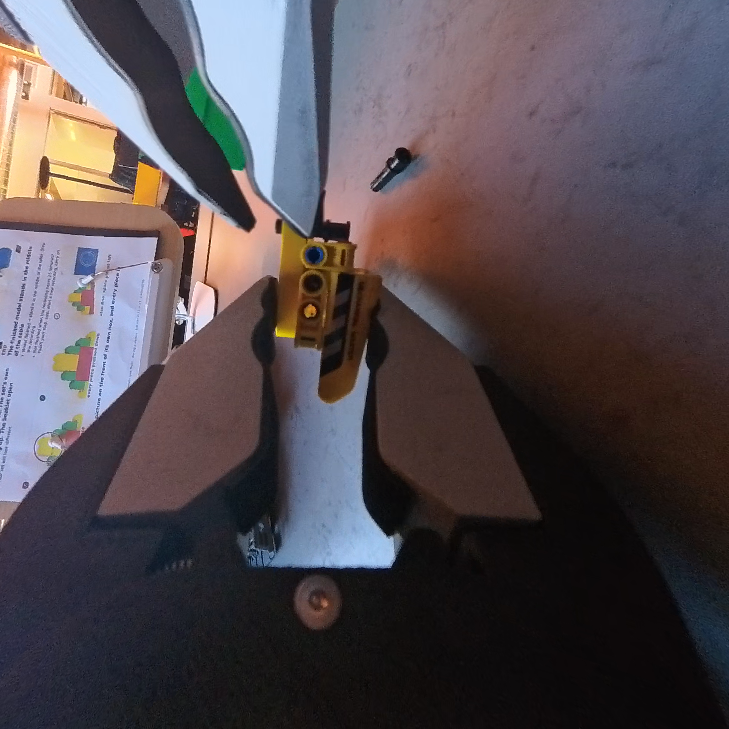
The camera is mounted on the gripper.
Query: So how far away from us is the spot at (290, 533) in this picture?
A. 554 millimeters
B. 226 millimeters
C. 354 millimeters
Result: B
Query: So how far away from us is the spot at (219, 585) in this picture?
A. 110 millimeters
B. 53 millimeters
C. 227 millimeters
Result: B
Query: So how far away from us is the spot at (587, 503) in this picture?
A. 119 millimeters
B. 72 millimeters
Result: B
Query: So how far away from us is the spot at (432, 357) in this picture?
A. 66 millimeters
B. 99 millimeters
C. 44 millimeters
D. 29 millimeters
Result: B
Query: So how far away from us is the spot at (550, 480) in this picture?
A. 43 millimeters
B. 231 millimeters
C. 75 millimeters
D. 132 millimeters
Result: C
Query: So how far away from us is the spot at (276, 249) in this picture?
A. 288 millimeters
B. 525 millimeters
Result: A
